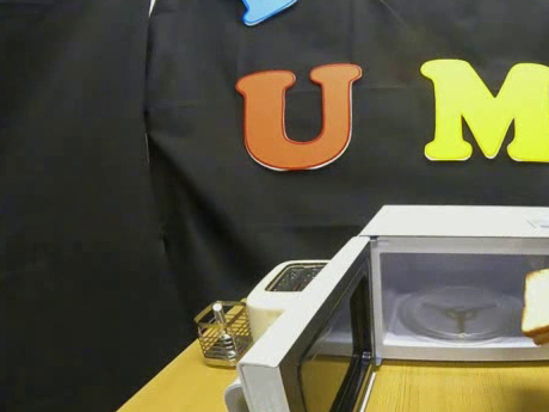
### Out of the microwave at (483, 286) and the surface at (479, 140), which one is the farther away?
The surface at (479, 140)

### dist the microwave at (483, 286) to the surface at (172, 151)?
81.1 cm

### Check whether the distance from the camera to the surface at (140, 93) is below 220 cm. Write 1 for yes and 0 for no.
1

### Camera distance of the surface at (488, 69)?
75.9 cm

